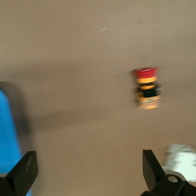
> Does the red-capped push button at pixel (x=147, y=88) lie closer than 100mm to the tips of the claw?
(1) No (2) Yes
1
